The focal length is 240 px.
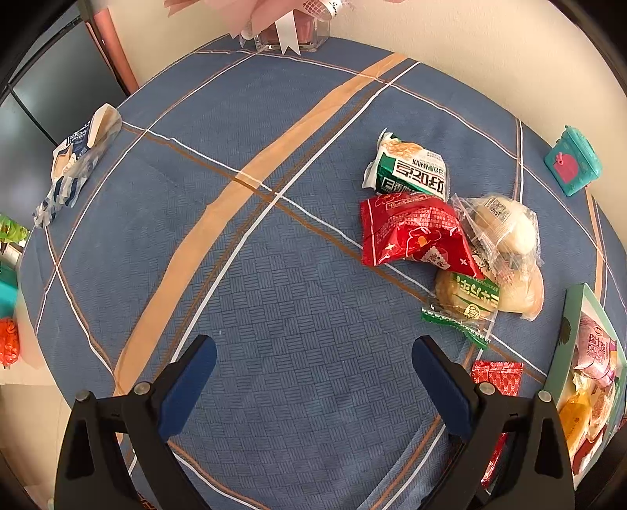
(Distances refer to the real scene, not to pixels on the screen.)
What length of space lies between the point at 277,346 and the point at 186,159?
19.5cm

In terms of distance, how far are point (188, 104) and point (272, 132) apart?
15.5cm

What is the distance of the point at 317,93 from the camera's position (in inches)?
8.75

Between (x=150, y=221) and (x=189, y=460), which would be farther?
(x=150, y=221)

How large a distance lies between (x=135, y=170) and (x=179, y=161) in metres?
0.07

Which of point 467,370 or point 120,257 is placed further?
point 120,257

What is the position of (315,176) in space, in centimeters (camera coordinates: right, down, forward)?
(0.3, -7.6, 18.6)

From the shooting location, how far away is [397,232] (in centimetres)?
12.5

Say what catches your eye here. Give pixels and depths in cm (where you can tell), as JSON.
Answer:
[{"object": "blue-white packet", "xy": [74, 165]}, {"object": "green-white packet", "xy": [412, 168], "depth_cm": 16.0}, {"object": "teal toy chest", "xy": [574, 161]}, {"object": "clear-wrapped bun", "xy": [505, 227]}, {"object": "red bag", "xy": [412, 233], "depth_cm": 12.6}, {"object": "green-labelled biscuit", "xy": [466, 295], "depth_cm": 13.6}]

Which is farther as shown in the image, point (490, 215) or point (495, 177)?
point (495, 177)

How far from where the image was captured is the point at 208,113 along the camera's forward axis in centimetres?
22.0

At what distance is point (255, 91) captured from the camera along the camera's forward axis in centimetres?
22.9

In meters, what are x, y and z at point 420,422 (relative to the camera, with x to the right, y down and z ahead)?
(0.075, 0.106, 0.131)

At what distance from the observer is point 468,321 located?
0.445 ft

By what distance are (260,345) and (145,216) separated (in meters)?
0.16

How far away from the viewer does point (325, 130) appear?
0.663 ft

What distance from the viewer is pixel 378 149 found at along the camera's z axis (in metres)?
0.16

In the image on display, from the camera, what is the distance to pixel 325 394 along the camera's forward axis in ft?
0.46
